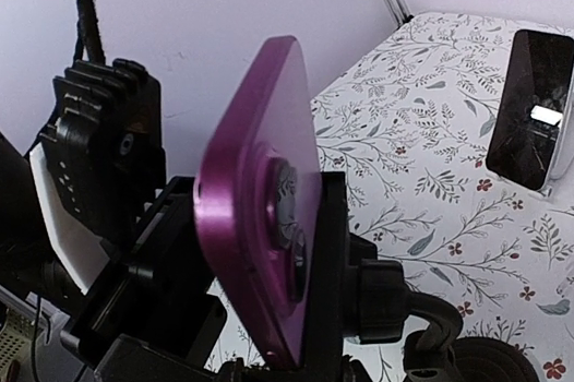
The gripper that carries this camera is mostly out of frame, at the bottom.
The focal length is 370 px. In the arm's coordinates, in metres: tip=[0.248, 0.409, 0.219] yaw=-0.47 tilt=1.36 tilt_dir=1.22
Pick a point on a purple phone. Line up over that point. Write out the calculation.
Purple phone: pixel (258, 186)
Spot straight below the gripper: (292, 377)
Error right in the picture: about 0.029 m, after correcting for the viewing angle (in raw pixels, the point is left of the landing spot)
Error up in the picture: about 0.005 m
Picture right, in the arm's axes = (cos(yaw), sin(yaw)) = (cos(-0.47), sin(-0.47)) = (0.892, -0.453)
Picture up, in the arm's axes = (-sin(yaw), cos(yaw)) = (0.453, 0.892)
Move = error right * picture right + error up * picture up = 0.029 * (0.892, -0.453) + 0.005 * (0.453, 0.892) = (0.028, -0.009) m
New position = tip + move = (0.248, 0.409) + (0.028, -0.009) = (0.276, 0.400) m
Length of the move = sqrt(0.028^2 + (-0.009)^2) = 0.029 m
Lined up before the move (within 0.02 m)? 0.029 >= 0.02, so no
